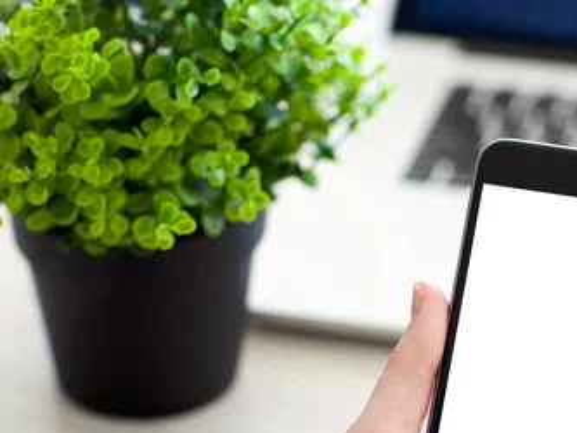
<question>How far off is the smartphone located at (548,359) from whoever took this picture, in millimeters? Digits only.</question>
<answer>675</answer>
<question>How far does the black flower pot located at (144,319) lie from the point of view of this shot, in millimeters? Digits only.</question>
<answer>751</answer>
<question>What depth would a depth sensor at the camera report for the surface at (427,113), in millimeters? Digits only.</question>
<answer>995</answer>
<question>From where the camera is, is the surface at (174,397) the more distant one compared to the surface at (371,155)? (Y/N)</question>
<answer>N</answer>
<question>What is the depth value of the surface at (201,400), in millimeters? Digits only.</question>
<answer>788</answer>
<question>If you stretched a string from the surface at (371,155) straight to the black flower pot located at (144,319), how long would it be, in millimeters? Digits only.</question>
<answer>230</answer>
